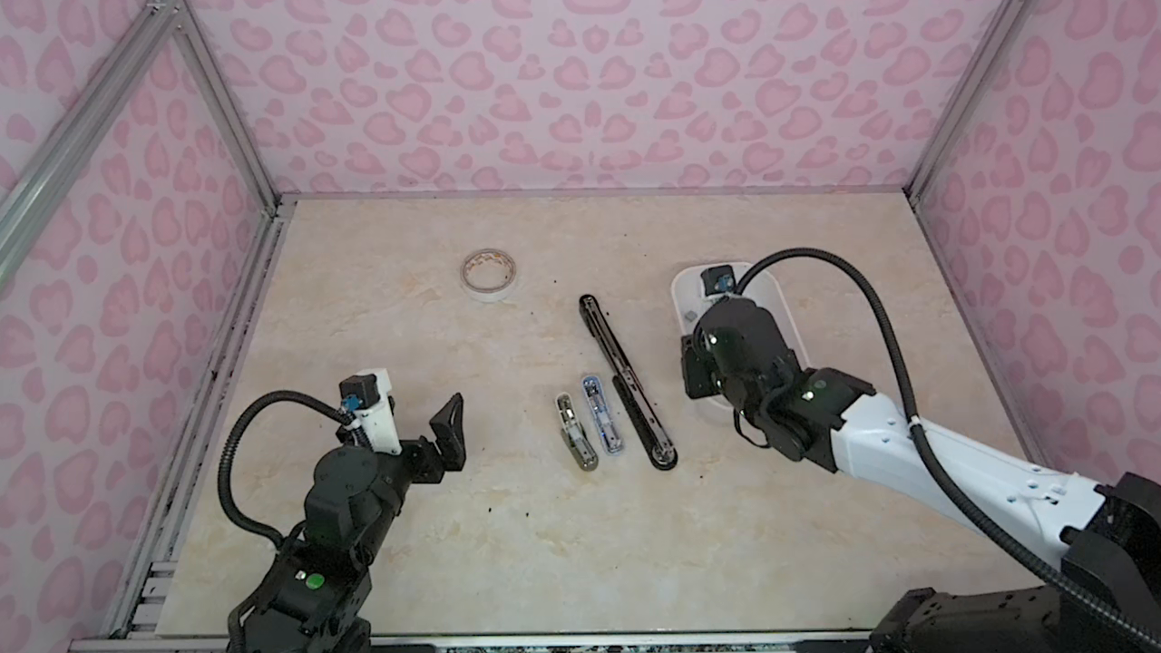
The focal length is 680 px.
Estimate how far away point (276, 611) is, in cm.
58.3
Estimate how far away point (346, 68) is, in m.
1.071
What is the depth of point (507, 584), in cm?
81.9
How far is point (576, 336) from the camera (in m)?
1.042
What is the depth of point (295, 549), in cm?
64.3
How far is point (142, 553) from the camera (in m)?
0.891
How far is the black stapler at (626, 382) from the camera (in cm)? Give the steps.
True span ≈ 28.8 cm
Opposite edges: (582, 294), (670, 470)
Span in the image = √((670 - 582)² + (470 - 294)²) = 197 px
Distance from the camera = focal length · true span / span in the image = 680 · 28.8 / 197 = 99.4 cm
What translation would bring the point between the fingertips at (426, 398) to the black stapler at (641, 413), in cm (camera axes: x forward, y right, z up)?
11.3, 27.5, -4.4
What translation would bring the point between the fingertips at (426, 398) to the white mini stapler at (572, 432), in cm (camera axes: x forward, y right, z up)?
9.6, 17.9, -6.6
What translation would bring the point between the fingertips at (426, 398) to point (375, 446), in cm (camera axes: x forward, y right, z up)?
-8.9, -3.9, -3.3
